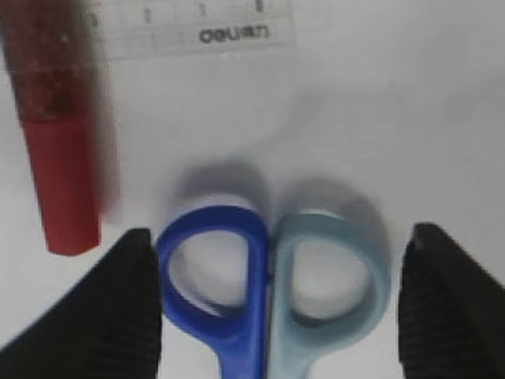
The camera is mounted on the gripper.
Between the blue scissors at x=268, y=288 and the red glue stick at x=36, y=32, my fingertips are closest to the blue scissors.
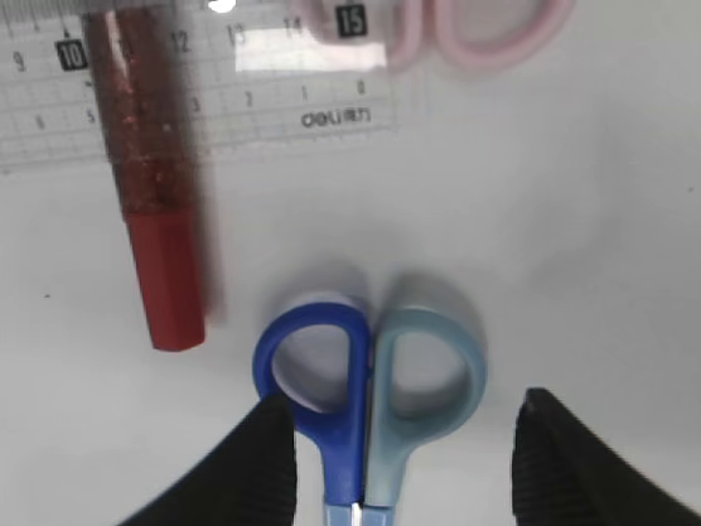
Between the red glue stick at x=153, y=215 and the blue scissors at x=367, y=404, my fingertips are closest to the blue scissors.
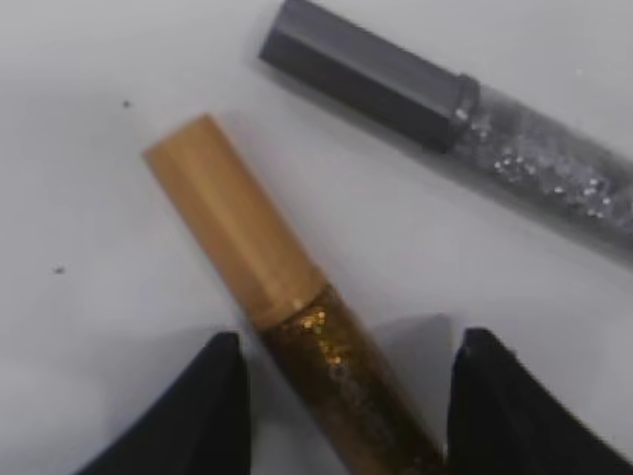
Between the gold glitter colored glue pen at x=303, y=332 and the silver glue pen at x=576, y=189, my fingertips are closest to the gold glitter colored glue pen.
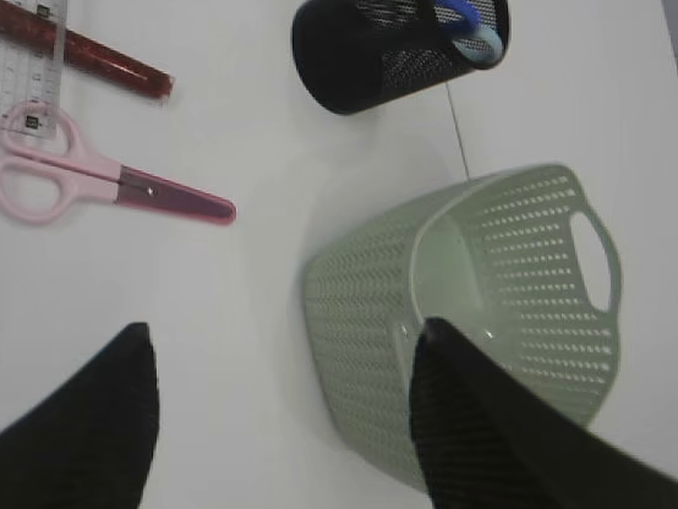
Between the basket at x=470, y=308 and the scissors at x=97, y=181, my fingertips are closest to the scissors.
